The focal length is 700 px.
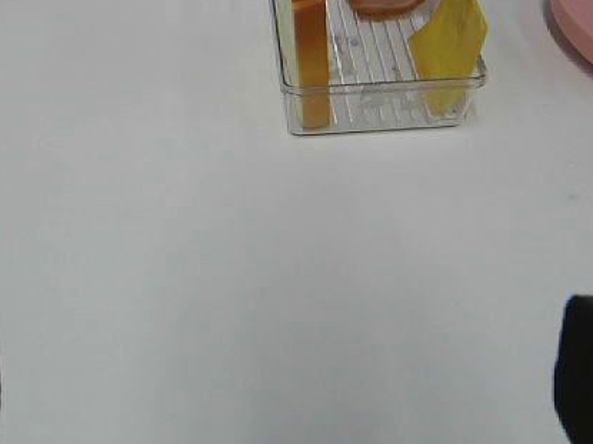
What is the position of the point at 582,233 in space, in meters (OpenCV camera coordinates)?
(0.175, 0.006, 0.443)

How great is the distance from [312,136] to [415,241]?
0.10 metres

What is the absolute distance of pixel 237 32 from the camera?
54.2cm

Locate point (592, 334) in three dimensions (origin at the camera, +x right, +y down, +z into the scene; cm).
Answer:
(4.5, 1.7, 11.3)

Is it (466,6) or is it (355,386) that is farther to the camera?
(466,6)

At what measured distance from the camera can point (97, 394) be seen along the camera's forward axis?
37.2 cm

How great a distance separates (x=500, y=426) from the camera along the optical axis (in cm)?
37.2

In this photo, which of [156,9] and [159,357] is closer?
[159,357]

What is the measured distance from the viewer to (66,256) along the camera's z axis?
41.9 centimetres

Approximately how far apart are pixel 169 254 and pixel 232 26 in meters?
0.21

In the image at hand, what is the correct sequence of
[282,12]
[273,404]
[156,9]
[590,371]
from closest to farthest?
1. [590,371]
2. [273,404]
3. [282,12]
4. [156,9]

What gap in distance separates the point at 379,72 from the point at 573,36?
149 mm

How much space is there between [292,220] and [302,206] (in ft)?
0.04

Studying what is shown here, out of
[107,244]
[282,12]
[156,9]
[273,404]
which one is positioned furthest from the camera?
[156,9]

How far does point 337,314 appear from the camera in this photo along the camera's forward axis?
404 mm

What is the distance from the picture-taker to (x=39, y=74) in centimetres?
50.6

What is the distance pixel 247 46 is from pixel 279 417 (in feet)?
0.94

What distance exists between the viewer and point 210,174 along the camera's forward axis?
45.9cm

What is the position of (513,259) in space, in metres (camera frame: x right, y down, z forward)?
(0.130, 0.022, 0.430)

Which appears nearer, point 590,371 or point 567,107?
point 590,371

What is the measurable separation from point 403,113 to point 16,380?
28.9 cm

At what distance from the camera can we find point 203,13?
55.3cm

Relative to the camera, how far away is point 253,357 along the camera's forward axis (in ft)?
1.27
